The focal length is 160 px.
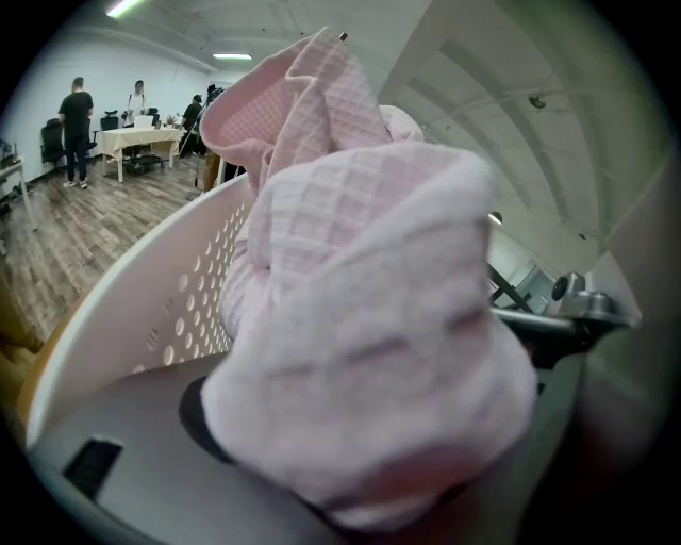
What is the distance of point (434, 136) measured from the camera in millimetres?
3660

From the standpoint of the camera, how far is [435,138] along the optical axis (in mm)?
3729

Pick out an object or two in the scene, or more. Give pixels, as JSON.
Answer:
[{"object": "pink garment", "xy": [362, 309]}]
